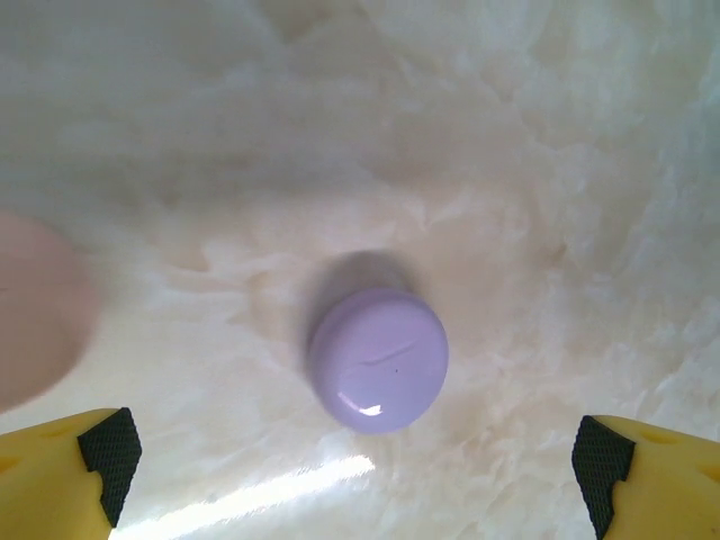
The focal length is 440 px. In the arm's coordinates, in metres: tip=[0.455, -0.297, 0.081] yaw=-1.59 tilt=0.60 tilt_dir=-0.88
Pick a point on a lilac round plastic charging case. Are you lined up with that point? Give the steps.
Lilac round plastic charging case: pixel (378, 348)
Where the gripper would land if lowered vertically: (274, 364)
Offset right in the picture ≈ 0.028 m
Offset up in the picture ≈ 0.008 m
Picture right, in the arm's axes = (cos(yaw), sin(yaw)) = (cos(-1.59), sin(-1.59)) = (-0.019, -1.000)
Picture up, in the arm's axes = (-sin(yaw), cos(yaw)) = (1.000, -0.019)
Move = offset right × picture right + offset up × picture up = 0.028 × (-0.019, -1.000) + 0.008 × (1.000, -0.019) = (0.007, -0.028) m
Target = tip + move = (0.455, -0.297) + (0.007, -0.028) = (0.462, -0.325) m
Length of the move = √(0.007² + (-0.028)²) = 0.029 m
Lined up (within 0.02 m)? 0.029 ≥ 0.02, so no
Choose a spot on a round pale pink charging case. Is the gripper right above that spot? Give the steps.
Round pale pink charging case: pixel (48, 297)
Where the gripper would land if lowered vertically: (274, 364)
Offset right in the picture ≈ -0.062 m
Offset up in the picture ≈ 0.026 m
Picture right, in the arm's axes = (cos(yaw), sin(yaw)) = (cos(-1.59), sin(-1.59)) = (-0.019, -1.000)
Picture up, in the arm's axes = (-sin(yaw), cos(yaw)) = (1.000, -0.019)
Move = offset right × picture right + offset up × picture up = -0.062 × (-0.019, -1.000) + 0.026 × (1.000, -0.019) = (0.027, 0.062) m
Target = tip + move = (0.455, -0.297) + (0.027, 0.062) = (0.482, -0.235) m
Length of the move = √(0.027² + 0.062²) = 0.068 m
Lined up (within 0.02 m)? 0.068 ≥ 0.02, so no
